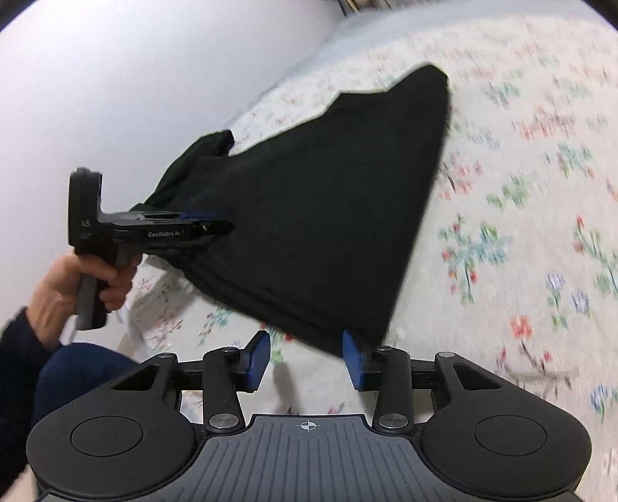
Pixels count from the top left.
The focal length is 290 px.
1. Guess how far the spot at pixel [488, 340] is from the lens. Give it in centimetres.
The depth is 10.9 cm.
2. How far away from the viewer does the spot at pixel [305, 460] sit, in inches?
1.7 in.
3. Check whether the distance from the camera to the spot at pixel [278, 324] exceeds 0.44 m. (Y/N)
N
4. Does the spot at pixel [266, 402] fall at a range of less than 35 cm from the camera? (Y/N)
Y
